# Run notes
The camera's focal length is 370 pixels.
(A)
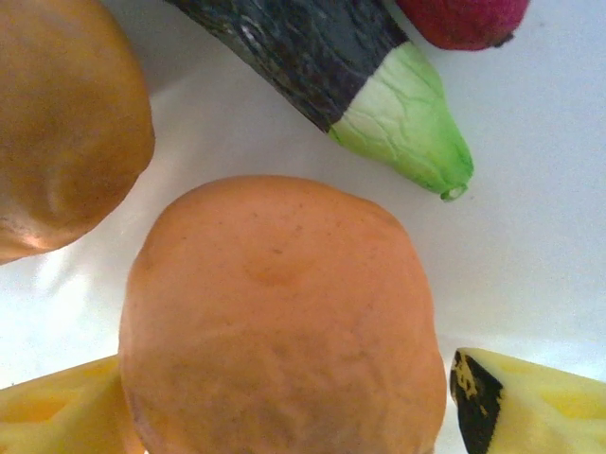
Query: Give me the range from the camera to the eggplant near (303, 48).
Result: Looks like 60 mm.
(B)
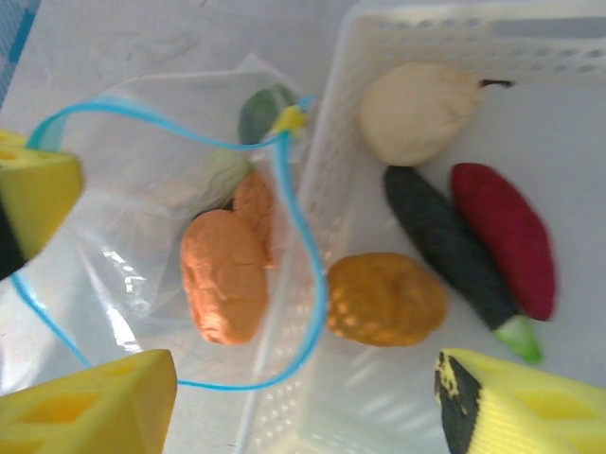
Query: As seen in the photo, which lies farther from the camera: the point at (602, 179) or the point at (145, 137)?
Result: The point at (145, 137) is further away.
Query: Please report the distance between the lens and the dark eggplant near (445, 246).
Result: Close to 251 mm.
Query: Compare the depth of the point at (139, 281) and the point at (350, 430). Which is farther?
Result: The point at (139, 281), by depth.
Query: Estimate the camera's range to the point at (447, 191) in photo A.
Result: About 80 mm from the camera.
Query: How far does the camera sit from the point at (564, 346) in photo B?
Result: Looks like 243 mm.
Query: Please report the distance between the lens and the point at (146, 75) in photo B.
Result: 438 mm from the camera.
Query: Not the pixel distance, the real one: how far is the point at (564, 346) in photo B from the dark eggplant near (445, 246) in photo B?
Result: My estimate is 100 mm.
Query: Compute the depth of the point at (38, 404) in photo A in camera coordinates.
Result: That's 71 mm.
